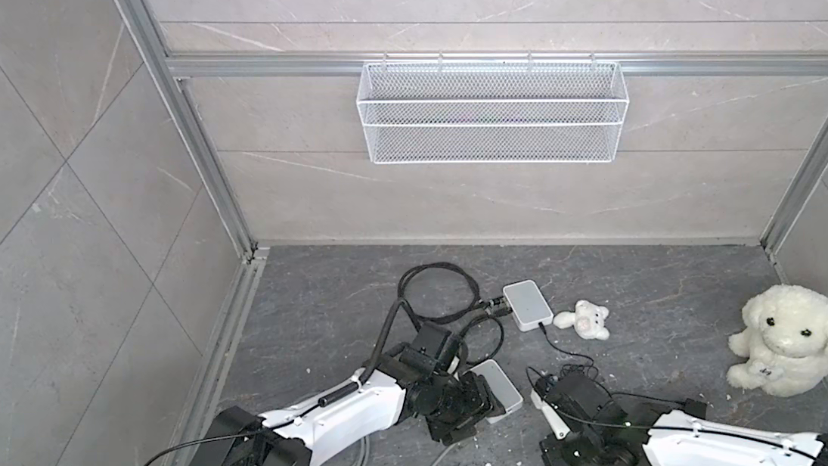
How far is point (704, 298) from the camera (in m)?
1.15
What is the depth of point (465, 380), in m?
0.82
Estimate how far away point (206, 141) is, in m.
1.05
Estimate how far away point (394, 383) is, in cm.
63.8
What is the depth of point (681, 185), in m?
1.16
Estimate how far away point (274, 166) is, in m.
1.12
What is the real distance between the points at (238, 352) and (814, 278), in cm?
117.0
